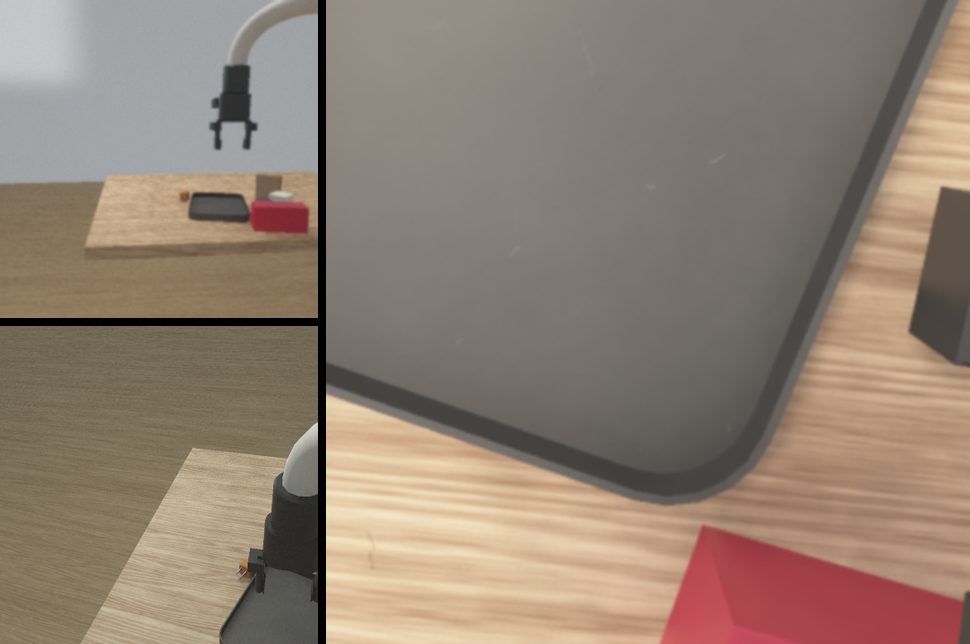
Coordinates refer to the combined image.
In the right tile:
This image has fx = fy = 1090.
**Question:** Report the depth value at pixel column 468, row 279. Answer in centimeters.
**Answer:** About 27.5 cm from the camera.

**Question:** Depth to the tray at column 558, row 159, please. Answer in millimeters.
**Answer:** Approximately 270 mm.

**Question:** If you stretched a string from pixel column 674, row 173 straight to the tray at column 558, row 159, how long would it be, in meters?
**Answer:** approx 0.029 m

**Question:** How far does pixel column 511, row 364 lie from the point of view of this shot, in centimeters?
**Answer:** Estimated at 28.0 cm.

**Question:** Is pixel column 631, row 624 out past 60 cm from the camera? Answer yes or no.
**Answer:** no

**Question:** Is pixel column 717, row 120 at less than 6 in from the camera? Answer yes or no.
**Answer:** no

